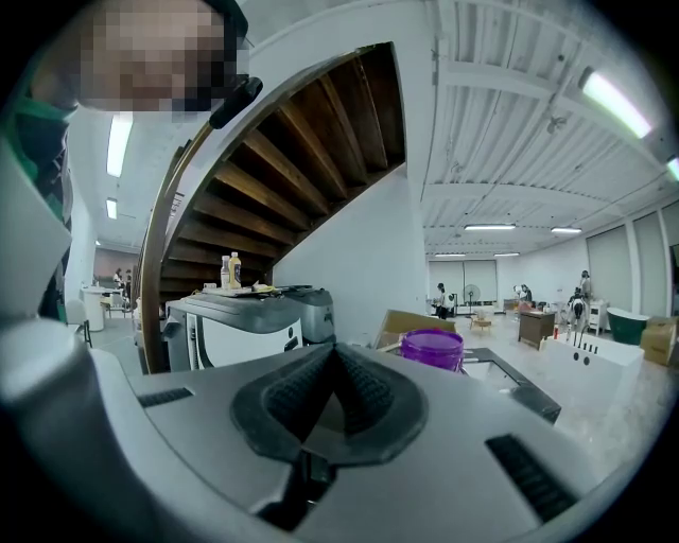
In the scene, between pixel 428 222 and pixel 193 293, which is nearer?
pixel 193 293

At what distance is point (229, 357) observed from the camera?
20.01 inches

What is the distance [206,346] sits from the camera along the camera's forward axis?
517mm

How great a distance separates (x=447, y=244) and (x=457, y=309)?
3.034 meters

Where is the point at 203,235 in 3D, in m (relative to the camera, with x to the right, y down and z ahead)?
(-1.164, -0.280, 1.135)

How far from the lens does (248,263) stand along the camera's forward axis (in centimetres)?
184.5

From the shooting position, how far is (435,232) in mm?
3875

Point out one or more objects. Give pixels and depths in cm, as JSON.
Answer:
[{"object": "wooden staircase", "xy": [285, 159], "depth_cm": 105.3}, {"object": "purple tub", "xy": [433, 347], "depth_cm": 33.2}]

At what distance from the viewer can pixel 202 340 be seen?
521mm

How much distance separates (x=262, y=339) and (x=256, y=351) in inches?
2.02

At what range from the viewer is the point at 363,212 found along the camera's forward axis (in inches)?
68.68

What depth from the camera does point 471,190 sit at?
1.947 metres

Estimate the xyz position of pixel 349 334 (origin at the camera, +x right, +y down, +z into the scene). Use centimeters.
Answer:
(12.6, 71.7, 165.7)

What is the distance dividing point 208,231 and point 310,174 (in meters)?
1.045

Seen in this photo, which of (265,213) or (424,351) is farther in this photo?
(265,213)

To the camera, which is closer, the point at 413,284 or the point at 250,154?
the point at 250,154

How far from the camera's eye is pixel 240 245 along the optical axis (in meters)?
1.514

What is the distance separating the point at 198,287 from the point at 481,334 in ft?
20.519
